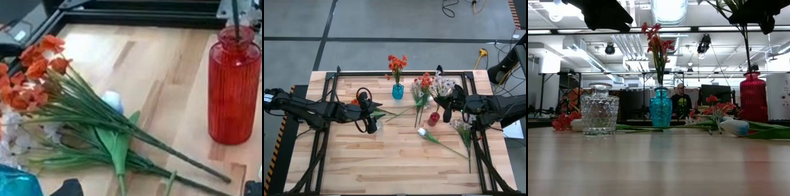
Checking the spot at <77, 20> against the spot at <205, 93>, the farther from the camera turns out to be the spot at <77, 20>.
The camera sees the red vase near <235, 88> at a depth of 15.2 inches.
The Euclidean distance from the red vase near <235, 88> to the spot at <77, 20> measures 15.9 inches.
